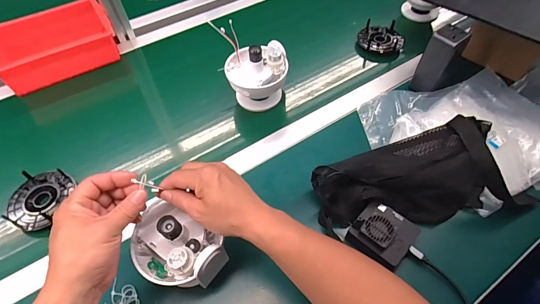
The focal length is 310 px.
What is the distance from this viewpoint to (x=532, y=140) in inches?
20.01

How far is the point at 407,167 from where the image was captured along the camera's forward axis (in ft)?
1.406

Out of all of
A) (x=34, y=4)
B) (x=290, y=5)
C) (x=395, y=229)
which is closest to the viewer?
(x=395, y=229)

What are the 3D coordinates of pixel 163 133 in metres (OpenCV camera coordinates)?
(-0.353, -0.061, 1.034)

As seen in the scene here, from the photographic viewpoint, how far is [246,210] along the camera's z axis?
1.126 ft

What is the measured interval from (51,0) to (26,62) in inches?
22.13

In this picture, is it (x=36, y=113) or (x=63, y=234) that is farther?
(x=36, y=113)

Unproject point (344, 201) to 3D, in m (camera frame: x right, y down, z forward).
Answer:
(0.111, 0.073, 0.461)

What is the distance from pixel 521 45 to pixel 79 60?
2.869 feet

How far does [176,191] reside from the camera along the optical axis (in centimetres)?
37.2

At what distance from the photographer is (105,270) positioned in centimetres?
31.7

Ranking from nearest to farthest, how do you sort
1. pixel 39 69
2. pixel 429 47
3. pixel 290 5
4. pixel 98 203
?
pixel 98 203 → pixel 429 47 → pixel 39 69 → pixel 290 5

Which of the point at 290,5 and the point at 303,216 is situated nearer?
the point at 303,216

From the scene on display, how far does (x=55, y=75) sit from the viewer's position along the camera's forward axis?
2.191ft

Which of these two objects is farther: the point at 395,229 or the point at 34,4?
the point at 34,4

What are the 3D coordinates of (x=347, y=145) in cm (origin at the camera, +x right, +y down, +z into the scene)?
(14.0, -1.2, 56.4)

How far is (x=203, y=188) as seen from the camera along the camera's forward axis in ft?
1.153

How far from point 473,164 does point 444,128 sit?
6.9 centimetres

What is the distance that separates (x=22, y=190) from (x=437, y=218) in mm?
655

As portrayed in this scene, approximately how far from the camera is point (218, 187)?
0.347m

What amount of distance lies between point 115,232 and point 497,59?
732mm

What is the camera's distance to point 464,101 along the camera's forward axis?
1.843 feet

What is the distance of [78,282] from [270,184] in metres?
0.295
